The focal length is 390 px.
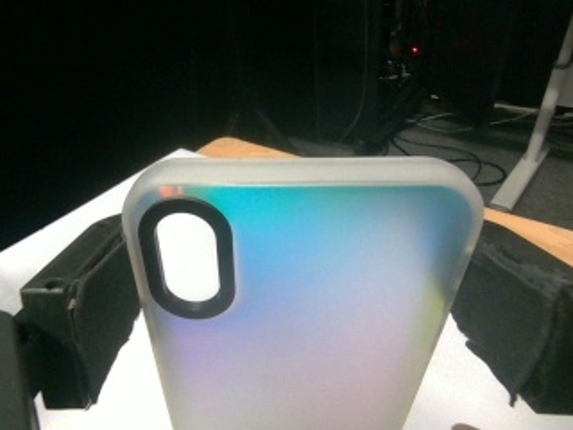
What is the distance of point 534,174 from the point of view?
1.577 m

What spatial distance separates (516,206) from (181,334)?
1.595 m

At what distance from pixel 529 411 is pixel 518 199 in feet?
4.509

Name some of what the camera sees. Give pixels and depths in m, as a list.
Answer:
- frosted case [303, 303]: 0.079 m

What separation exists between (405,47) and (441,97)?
29.9cm

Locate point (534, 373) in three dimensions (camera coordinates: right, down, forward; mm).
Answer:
(44, 28, 73)

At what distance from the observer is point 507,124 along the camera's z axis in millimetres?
1892

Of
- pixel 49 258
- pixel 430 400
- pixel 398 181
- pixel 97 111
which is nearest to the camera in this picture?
pixel 398 181

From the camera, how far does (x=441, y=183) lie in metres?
0.069

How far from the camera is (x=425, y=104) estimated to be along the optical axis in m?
2.131

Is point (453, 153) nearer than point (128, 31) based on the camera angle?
No

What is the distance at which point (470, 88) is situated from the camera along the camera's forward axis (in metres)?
1.678

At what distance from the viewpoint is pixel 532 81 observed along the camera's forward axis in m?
1.889

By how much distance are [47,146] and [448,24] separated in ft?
5.498

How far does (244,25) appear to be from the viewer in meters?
1.420

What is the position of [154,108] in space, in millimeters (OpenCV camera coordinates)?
(-464, -375, 1331)

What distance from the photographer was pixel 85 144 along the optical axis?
3.722 feet

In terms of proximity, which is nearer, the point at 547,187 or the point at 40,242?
the point at 40,242
